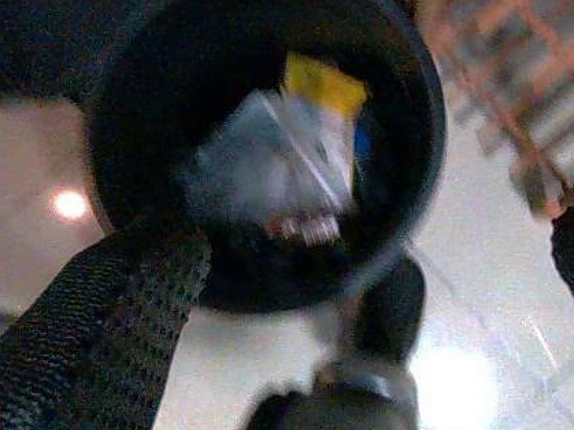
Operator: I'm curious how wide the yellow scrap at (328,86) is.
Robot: From the image, the width of the yellow scrap at (328,86) is estimated at 3.3 centimetres.
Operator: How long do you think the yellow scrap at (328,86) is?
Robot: Judging from the image, the yellow scrap at (328,86) is about 7.1 centimetres long.
